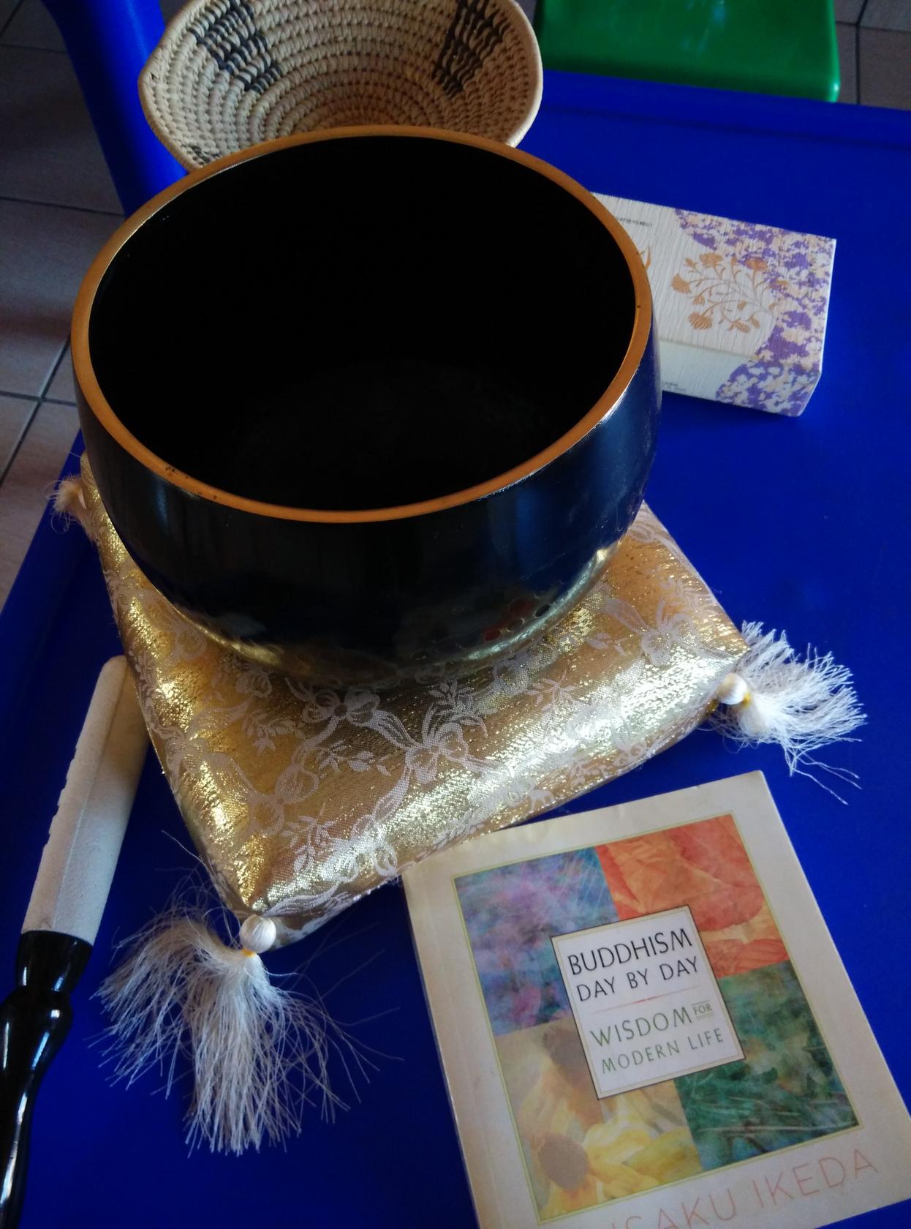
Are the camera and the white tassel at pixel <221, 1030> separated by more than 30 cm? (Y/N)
Y
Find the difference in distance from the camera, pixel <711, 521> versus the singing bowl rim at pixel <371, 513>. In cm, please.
Approx. 22.8 cm
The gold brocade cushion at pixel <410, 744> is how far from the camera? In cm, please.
Approx. 51.8 cm
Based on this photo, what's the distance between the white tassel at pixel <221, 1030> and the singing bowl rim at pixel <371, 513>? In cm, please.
Approx. 21.0 cm
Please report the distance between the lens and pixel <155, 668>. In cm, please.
Approx. 53.7 cm
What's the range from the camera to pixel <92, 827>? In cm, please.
Approx. 51.8 cm
